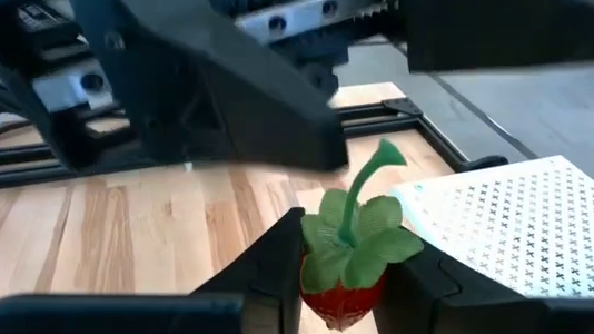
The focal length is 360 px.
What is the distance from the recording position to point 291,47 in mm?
135

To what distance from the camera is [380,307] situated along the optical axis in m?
0.09

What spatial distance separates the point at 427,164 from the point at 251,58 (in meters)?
0.58

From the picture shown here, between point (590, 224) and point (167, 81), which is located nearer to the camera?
point (167, 81)

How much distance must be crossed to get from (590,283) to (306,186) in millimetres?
348

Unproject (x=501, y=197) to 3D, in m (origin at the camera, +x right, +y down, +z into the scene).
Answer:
(0.201, 0.030, 0.354)

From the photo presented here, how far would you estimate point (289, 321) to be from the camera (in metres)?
0.07

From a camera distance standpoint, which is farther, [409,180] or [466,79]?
[466,79]

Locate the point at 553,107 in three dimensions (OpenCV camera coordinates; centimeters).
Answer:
(177.7, -41.2, 246.3)

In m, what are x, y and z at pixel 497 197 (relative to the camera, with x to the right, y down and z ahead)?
(0.198, 0.030, 0.353)

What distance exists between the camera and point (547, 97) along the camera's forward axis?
8.386 ft

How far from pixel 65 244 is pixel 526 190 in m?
0.53

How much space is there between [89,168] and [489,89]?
2.94m

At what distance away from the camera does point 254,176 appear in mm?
560

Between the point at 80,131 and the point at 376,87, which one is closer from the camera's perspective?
the point at 80,131

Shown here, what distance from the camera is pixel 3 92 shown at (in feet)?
1.44

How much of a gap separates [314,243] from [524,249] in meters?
0.29

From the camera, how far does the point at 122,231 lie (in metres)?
0.47

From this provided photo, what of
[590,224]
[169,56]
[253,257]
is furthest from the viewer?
[590,224]

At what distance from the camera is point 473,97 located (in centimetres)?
250.6

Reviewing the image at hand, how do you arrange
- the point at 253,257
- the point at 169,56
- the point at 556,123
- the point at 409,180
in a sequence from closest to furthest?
the point at 253,257 → the point at 169,56 → the point at 409,180 → the point at 556,123

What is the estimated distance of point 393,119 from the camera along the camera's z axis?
67.1 cm

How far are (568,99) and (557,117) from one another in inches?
13.21
